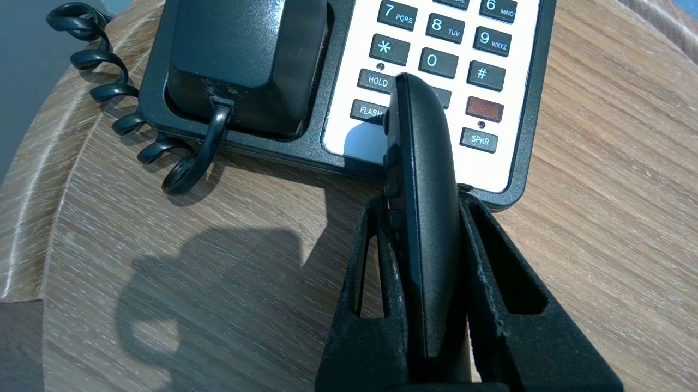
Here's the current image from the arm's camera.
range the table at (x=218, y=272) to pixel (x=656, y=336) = 8.0 in
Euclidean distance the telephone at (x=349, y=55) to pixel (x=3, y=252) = 6.4 in
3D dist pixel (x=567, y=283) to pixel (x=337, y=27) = 6.0 in
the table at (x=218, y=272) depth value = 6.2 in
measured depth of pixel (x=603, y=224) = 6.5 in
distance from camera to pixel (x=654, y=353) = 6.3 in
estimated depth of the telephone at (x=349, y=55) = 5.7 in
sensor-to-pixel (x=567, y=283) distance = 6.3 in
